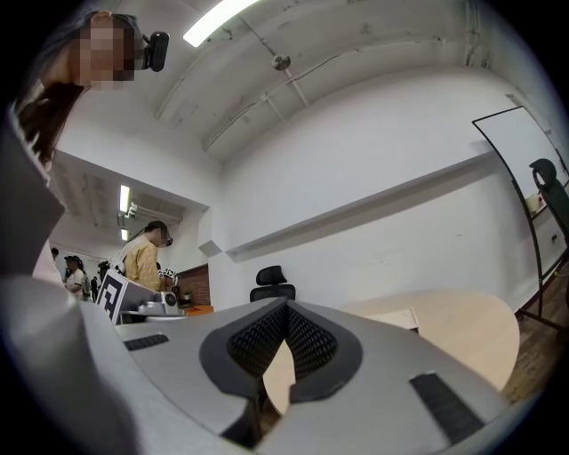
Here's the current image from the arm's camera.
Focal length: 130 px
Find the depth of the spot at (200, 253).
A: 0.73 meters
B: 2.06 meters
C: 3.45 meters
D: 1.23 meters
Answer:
B
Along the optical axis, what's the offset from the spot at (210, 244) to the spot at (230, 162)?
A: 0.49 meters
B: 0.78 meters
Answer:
A
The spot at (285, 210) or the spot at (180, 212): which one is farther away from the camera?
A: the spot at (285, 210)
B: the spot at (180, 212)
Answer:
B
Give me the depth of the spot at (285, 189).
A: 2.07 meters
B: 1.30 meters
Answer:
B
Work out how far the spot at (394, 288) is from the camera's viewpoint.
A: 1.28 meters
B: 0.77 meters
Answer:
B
